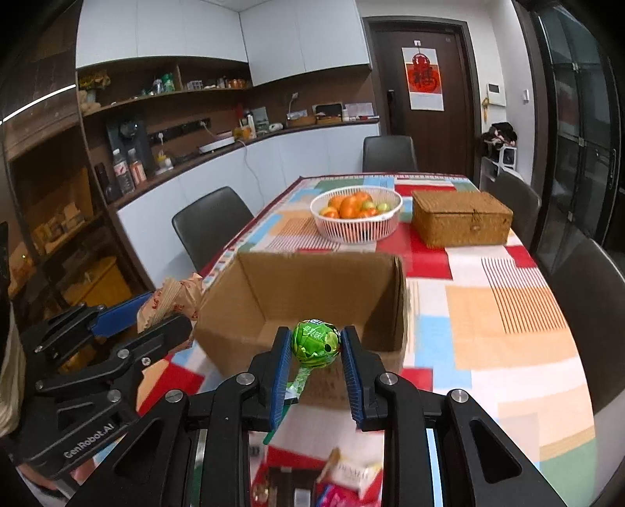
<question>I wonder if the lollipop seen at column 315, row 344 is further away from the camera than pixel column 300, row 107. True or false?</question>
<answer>False</answer>
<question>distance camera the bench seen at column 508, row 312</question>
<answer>330 millimetres</answer>
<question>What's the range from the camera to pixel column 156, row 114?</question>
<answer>1092 millimetres</answer>
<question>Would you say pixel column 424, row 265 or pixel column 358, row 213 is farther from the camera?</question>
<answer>Pixel column 358, row 213</answer>
